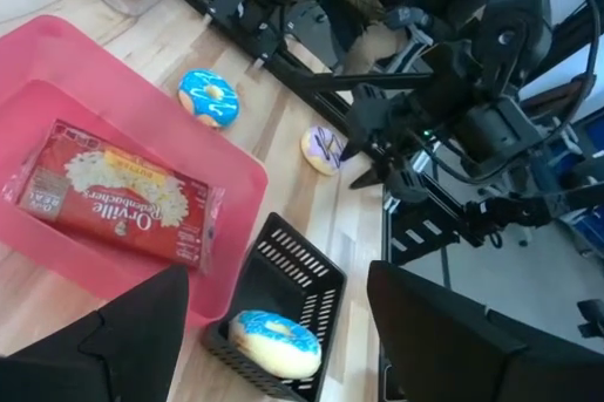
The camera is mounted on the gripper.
From fingertips to the red popcorn packet, what's the distance, in metres?
The fingertips are 0.267 m from the red popcorn packet.
Say whether the arm needs to shift left or right to align with the basket at (291, 280).
Right, that's it.
Does the direction the gripper faces take it within 0.05 m of the blue-iced donut at (208, 97)?
no
How far ahead of the fingertips, along the approach axis, is the blue-iced donut at (208, 97), in metres?
0.396 m more.
